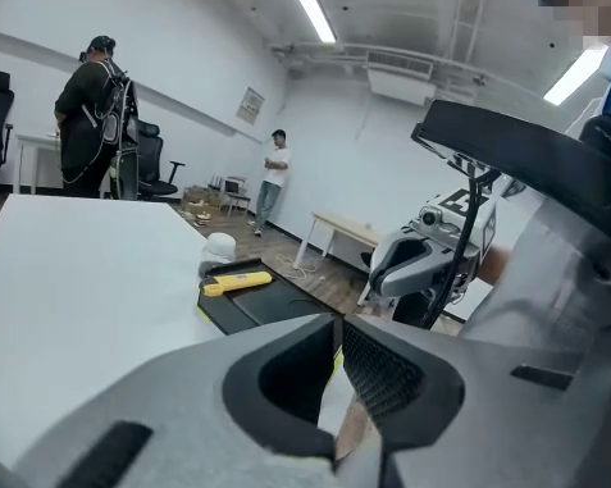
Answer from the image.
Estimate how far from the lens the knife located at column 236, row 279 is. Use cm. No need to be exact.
Depth: 30 centimetres.
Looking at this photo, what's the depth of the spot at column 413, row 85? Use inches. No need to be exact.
The camera is 63 inches from the spot at column 413, row 85.
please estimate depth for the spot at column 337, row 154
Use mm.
About 2674 millimetres from the camera.
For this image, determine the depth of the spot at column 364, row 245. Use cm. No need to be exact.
Close to 263 centimetres.
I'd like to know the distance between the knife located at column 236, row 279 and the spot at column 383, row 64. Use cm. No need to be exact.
Best guess: 264 centimetres.
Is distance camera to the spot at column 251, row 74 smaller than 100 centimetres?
nope
